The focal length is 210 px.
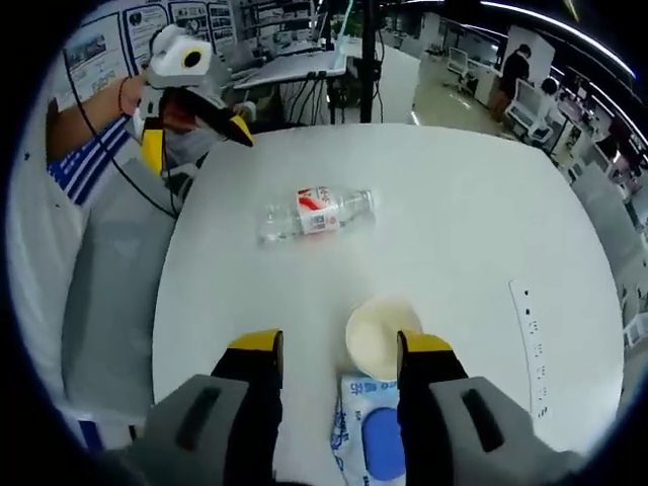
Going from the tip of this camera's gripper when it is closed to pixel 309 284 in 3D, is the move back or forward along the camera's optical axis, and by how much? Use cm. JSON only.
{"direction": "forward", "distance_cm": 14.2}

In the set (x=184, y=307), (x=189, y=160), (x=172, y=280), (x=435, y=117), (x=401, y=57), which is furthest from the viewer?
(x=435, y=117)

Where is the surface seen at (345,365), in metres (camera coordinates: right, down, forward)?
(0.012, 0.148, 0.213)

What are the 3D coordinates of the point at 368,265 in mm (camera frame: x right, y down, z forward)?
(44, 40, 282)

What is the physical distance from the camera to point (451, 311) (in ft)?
0.788

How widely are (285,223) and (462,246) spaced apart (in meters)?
0.269

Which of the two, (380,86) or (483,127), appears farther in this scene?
(483,127)

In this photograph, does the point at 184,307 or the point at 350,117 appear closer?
the point at 184,307

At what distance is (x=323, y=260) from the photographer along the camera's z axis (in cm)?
28.8

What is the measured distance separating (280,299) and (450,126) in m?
2.644

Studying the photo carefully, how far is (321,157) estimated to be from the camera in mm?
412

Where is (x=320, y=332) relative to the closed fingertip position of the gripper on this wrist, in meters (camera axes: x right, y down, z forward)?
(-0.029, 0.060, 0.108)

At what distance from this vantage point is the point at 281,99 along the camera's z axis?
1524mm

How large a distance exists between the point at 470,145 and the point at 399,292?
0.468 m

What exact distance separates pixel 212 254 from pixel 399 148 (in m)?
0.424

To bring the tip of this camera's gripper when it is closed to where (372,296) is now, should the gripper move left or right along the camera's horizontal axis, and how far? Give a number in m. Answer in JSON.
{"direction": "right", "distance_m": 0.035}

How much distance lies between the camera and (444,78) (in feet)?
10.400

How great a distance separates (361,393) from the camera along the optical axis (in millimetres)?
184

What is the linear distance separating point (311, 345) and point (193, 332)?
169mm

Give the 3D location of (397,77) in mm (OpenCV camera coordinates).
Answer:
(538, -1370, 1423)

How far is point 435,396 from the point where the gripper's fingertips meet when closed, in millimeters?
83

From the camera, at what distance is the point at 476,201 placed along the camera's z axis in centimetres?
34.4

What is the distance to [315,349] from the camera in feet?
0.734

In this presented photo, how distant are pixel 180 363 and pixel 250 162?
0.401 m

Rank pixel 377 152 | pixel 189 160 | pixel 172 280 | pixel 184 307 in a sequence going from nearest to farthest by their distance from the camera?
pixel 184 307 → pixel 172 280 → pixel 377 152 → pixel 189 160

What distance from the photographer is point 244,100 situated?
1404 millimetres

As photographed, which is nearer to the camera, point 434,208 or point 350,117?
point 434,208
